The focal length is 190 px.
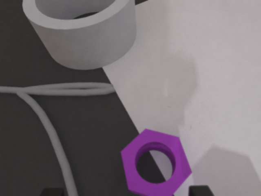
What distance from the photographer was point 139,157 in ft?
0.46

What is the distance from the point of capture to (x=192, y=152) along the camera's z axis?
5.48 inches

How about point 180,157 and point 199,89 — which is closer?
point 180,157

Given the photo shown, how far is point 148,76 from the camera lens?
0.18 m

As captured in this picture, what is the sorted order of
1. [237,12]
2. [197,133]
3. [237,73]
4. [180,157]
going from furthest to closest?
1. [237,12]
2. [237,73]
3. [197,133]
4. [180,157]

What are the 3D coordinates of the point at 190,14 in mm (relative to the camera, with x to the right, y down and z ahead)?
(66, -92, 214)

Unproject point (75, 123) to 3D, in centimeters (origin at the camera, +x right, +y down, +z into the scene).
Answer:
(-4.6, 2.1, 16.0)

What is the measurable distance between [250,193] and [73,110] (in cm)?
14.2

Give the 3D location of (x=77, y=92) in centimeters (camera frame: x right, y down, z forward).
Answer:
(-4.6, -0.5, 16.7)

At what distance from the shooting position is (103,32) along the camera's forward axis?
155 mm

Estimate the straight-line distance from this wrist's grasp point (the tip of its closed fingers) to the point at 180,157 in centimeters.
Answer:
3.9

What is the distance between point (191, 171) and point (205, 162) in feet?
0.09

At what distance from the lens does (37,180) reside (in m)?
0.14

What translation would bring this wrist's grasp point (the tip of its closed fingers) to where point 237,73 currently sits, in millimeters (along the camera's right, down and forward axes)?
(96, -71, 69)

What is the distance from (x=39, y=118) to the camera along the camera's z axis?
165mm

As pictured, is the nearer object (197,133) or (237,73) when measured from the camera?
(197,133)

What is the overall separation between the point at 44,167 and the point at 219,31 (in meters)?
0.20

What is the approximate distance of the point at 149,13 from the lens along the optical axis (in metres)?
0.22

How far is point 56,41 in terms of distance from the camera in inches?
6.28

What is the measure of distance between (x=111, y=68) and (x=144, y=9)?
9.2 centimetres

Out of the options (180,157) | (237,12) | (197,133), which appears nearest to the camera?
(180,157)

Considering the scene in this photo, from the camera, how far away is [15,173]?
14.3 cm

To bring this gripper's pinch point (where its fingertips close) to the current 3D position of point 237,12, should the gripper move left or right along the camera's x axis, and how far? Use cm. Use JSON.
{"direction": "right", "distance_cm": 11.7}

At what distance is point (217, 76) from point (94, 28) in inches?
4.40

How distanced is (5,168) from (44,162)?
0.03 metres

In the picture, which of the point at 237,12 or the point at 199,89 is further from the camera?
the point at 237,12
